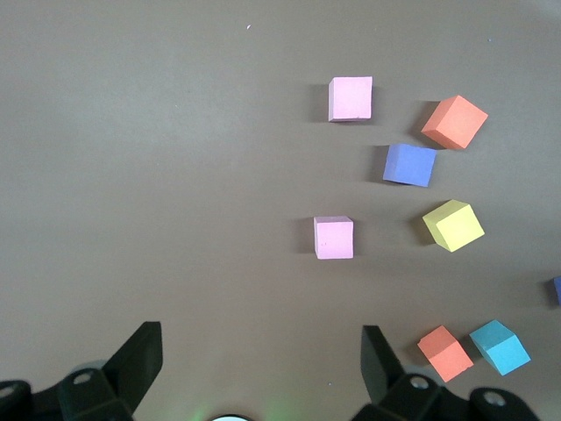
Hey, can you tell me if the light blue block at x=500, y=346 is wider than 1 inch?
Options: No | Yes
Yes
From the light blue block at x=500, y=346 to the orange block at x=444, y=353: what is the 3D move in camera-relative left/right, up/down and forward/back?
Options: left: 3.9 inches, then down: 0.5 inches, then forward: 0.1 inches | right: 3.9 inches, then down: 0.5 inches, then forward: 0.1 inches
left: 3.9 inches, then down: 0.5 inches, then forward: 0.1 inches
